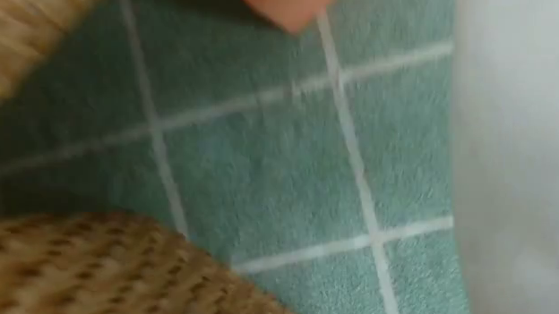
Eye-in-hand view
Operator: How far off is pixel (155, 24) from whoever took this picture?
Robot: 217 millimetres
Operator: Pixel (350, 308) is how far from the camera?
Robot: 205 millimetres
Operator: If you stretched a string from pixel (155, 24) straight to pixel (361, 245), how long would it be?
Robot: 80 millimetres
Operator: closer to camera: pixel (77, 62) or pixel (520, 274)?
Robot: Pixel (520, 274)
